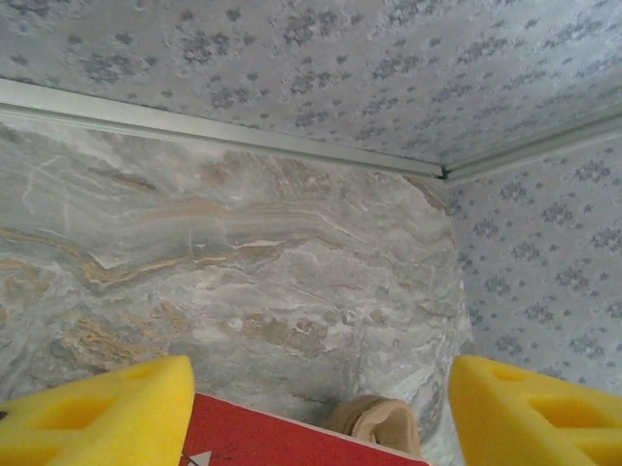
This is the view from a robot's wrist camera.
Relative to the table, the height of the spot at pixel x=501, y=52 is 24 centimeters.
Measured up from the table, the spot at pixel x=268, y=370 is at 0 centimeters.
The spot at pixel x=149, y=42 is 9 centimeters above the table.
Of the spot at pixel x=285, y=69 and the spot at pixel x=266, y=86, the spot at pixel x=285, y=69 is higher.
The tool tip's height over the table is 29 centimeters.
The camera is 36 centimeters above the table.
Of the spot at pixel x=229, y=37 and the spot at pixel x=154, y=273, the spot at pixel x=229, y=37 is higher.
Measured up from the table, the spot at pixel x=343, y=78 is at 12 centimeters.
